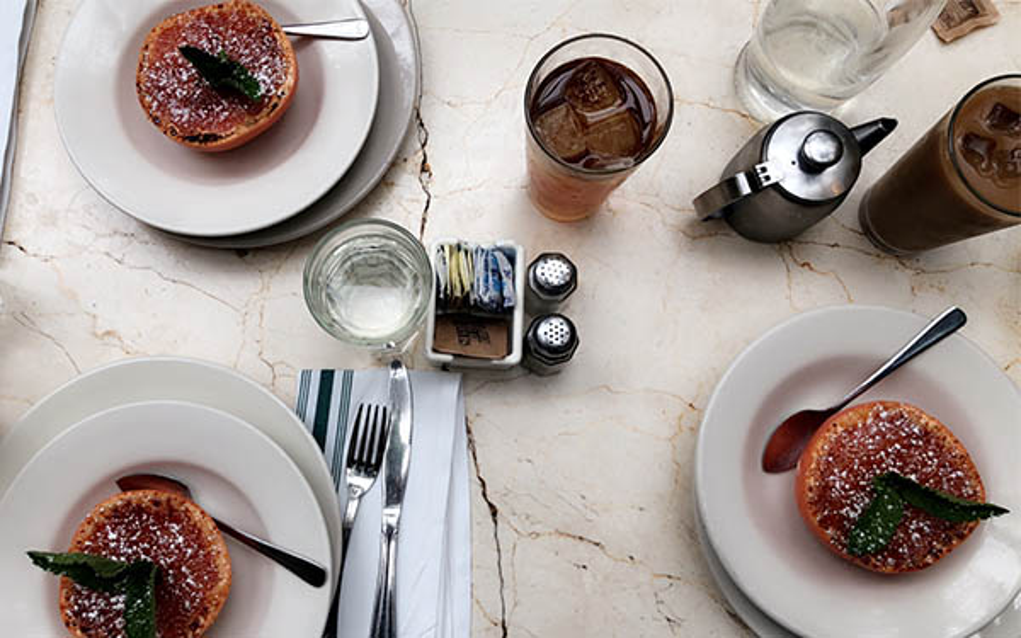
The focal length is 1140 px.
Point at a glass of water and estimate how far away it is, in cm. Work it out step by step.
Location: (370, 284)
Edges: (334, 230), (409, 342)
Apparent span = √((409 − 334)² + (342 − 230)²) = 135 px
Real span ≈ 9.4 cm
Depth = focal length × real span / apparent span = 1140 × 9.4 / 135 = 79.4 cm
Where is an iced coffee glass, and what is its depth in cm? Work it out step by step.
Location: (591, 121)
Edges: (550, 216), (627, 41)
Apparent span = √((627 − 550)² + (216 − 41)²) = 191 px
Real span ≈ 12.8 cm
Depth = focal length × real span / apparent span = 1140 × 12.8 / 191 = 76.4 cm
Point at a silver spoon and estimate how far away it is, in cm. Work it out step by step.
Location: (239, 535)
Edges: (121, 477), (325, 581)
Apparent span = √((325 − 121)² + (581 − 477)²) = 229 px
Real span ≈ 14.3 cm
Depth = focal length × real span / apparent span = 1140 × 14.3 / 229 = 71.2 cm
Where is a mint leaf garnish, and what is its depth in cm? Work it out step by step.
Location: (894, 504)
Edges: (855, 521), (1006, 509)
Apparent span = √((1006 − 855)² + (521 − 509)²) = 151 px
Real span ≈ 9.6 cm
Depth = focal length × real span / apparent span = 1140 × 9.6 / 151 = 72.5 cm
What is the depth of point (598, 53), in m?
0.761
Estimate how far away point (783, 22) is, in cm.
82.0
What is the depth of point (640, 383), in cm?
80.7
